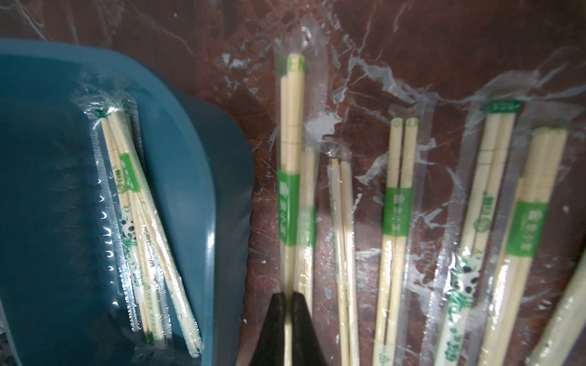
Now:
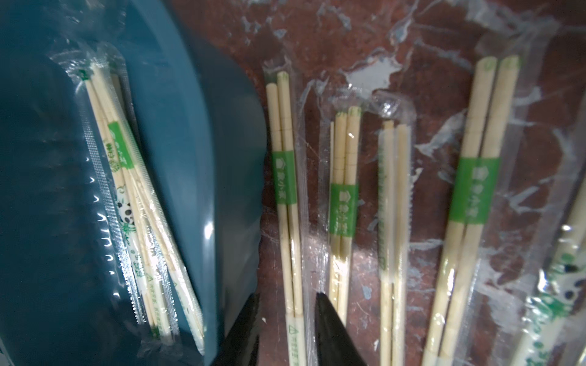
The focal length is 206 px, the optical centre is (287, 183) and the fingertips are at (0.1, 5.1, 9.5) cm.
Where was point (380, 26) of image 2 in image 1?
[325, 91]
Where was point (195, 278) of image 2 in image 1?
[189, 286]
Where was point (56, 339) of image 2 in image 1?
[56, 344]
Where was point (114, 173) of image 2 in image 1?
[120, 194]
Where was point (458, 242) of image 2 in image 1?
[391, 251]
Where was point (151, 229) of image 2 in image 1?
[151, 244]
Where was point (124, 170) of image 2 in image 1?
[130, 193]
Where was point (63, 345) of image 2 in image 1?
[62, 349]
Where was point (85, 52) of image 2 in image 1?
[103, 96]
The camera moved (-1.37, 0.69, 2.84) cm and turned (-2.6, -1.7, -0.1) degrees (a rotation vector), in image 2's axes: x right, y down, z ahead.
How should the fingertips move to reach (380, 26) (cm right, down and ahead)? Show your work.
In image 1: (325, 91)
Lens distortion: small
With the camera's turn undone = (325, 91) rotated by (2.6, 1.7, 0.1) degrees = (332, 79)
Shift in y = 79 − 26 = 53 px
Pixels from centre = 79 − 183 = -104 px
Depth = (focal length × move down − pixels from centre × move ahead) ÷ shift = (206 × 0.69 − (-104) × 2.84) ÷ 53 = (142.14 − (-295.36)) ÷ 53 = 437.5 ÷ 53 = 8.3 cm
Right of the camera ≈ 3.7 cm
Down from the camera ≈ -5.9 cm
From the fingertips = (right, down, depth) − fingertips = (3.7, -5.9, 8.3) − (0.1, 5.1, 9.5) = (3.6, -11.0, -1.2) cm
Between the fingers? no
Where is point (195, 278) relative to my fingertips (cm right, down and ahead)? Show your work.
In image 1: (189, 286)
Lens distortion: small
With the camera's turn undone = (189, 286) rotated by (2.6, 1.7, 0.1) degrees = (198, 273)
Shift in y = 273 − 278 = -5 px, too small to triangulate
Depth ≈ 14.9 cm
Right of the camera ≈ -6.7 cm
Down from the camera ≈ 6.4 cm
From the fingertips = (right, down, depth) − fingertips = (-6.7, 6.4, 14.9) − (0.1, 5.1, 9.5) = (-6.8, 1.3, 5.4) cm
Between the fingers? no
